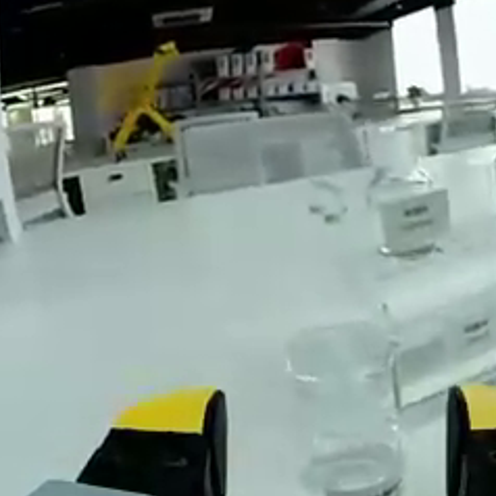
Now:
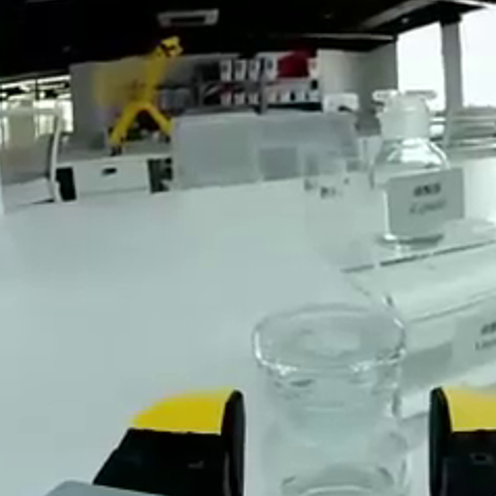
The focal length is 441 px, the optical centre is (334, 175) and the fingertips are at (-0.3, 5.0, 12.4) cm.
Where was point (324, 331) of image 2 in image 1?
[337, 343]
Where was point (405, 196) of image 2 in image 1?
[396, 217]
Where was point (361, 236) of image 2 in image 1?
[360, 250]
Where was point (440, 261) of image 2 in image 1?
[430, 269]
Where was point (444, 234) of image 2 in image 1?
[434, 245]
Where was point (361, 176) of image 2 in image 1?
[363, 198]
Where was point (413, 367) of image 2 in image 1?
[409, 363]
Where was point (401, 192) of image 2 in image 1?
[392, 214]
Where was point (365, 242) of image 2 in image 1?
[364, 256]
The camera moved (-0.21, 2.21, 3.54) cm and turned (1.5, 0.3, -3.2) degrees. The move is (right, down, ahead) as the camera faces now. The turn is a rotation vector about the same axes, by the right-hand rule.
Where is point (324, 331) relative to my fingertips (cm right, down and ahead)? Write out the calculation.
In image 1: (337, 343)
Lens distortion: too large to triangulate
Depth by eye ~ 11.0 cm
Right of the camera ~ -0.2 cm
Down from the camera ~ 4.1 cm
From the fingertips = (right, down, depth) - fingertips = (-0.2, 4.1, 11.0) - (-0.3, 5.0, 12.4) = (0.1, -0.9, -1.4) cm
Between the fingers? yes
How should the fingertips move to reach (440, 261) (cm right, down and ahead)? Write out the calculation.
In image 1: (430, 269)
Lens distortion: small
With the camera's turn undone = (430, 269) rotated by (-1.5, -0.3, 3.2) degrees = (422, 286)
Parallax in y = 286 - 261 = 25 px
Pixels from centre = 286 - 175 = 111 px
Depth = (focal length * move down - pixels from centre * move ahead) / parallax = (441 * 2.21 - 111 * 3.54) / 25 = (974.61 - 392.94) / 25 = 581.67 / 25 = 23.3 cm
Right of the camera ~ 5.8 cm
Down from the camera ~ 4.7 cm
From the fingertips = (right, down, depth) - fingertips = (5.8, 4.7, 23.3) - (-0.3, 5.0, 12.4) = (6.1, -0.3, 10.9) cm
Between the fingers? no
